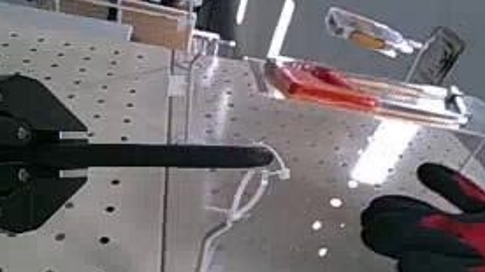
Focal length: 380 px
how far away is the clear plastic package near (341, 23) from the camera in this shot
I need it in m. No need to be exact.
0.48 meters
